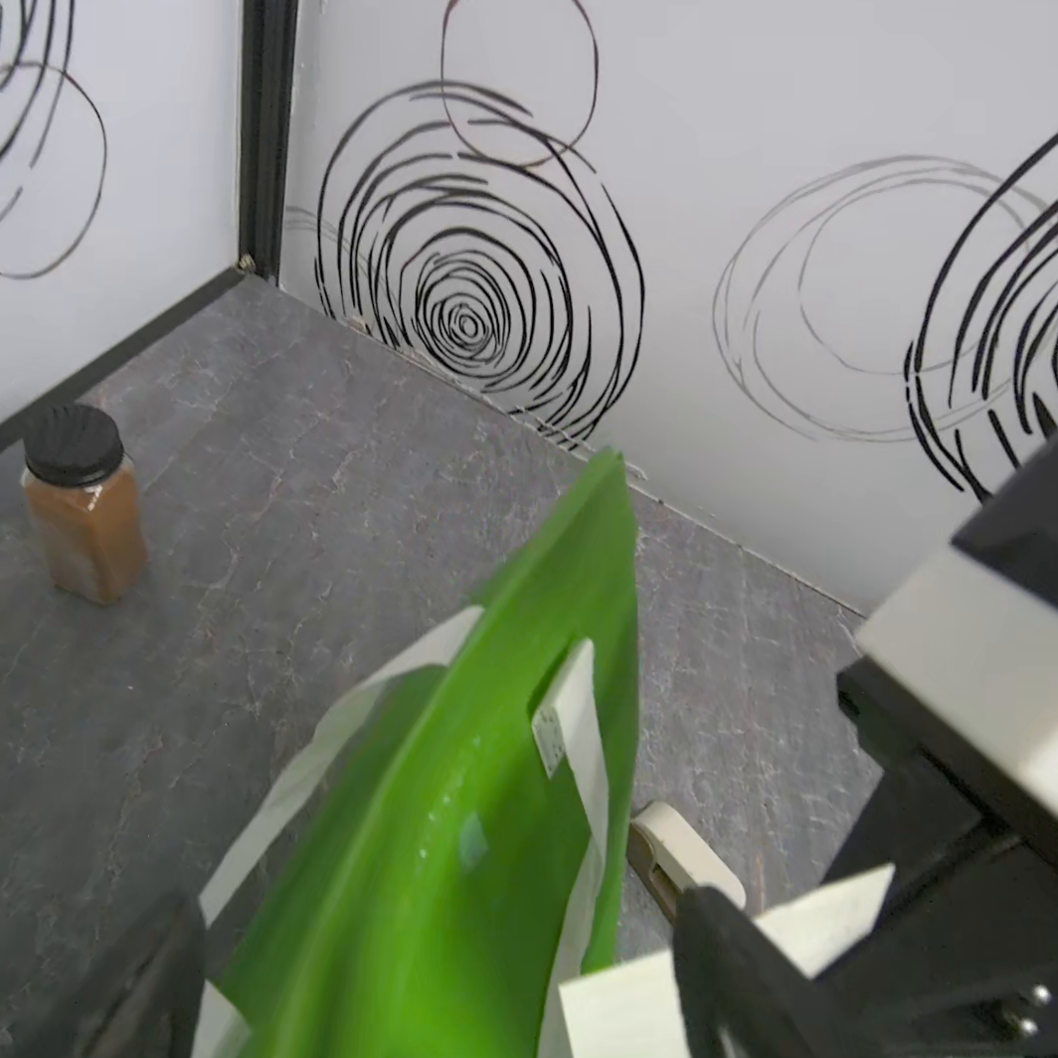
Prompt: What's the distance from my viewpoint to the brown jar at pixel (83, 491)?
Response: From the lens, the brown jar at pixel (83, 491) is about 0.331 meters away.

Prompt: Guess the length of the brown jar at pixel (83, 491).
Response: The estimate for the length of the brown jar at pixel (83, 491) is 0.110 meters.

